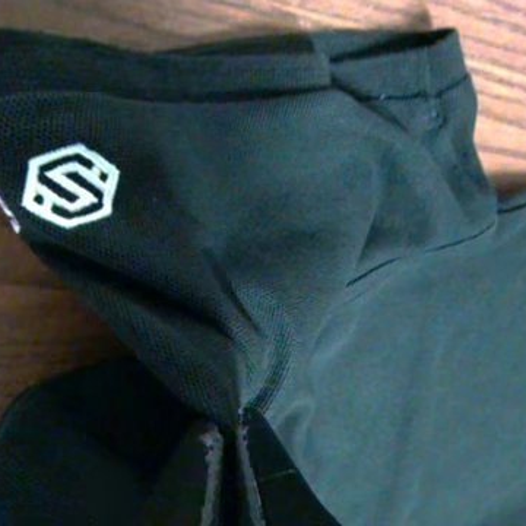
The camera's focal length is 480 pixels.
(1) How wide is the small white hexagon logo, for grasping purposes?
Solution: 2.1 cm
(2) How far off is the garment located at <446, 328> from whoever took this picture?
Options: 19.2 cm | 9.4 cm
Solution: 19.2 cm
